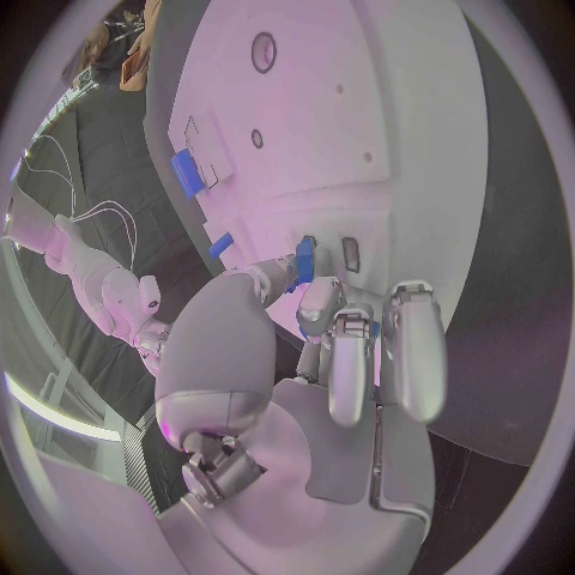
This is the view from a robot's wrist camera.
which is nearer, the spot at pixel (350, 259) or the spot at pixel (159, 252)
Answer in JSON. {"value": "spot at pixel (350, 259)"}
Which is nearer to the camera, would you say: the spot at pixel (259, 241) or the spot at pixel (163, 241)? Answer in JSON. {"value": "spot at pixel (259, 241)"}
The spot at pixel (259, 241) is how far from the spot at pixel (274, 176) (inches)? Answer in JSON. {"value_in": 3.5}
how far is the spot at pixel (247, 189) from the spot at pixel (350, 259) in real life
(in inches) Answer in JSON. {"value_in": 4.6}
distance the spot at pixel (254, 237) and the spot at pixel (163, 241)
(in inches) Answer in JSON. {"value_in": 38.9}
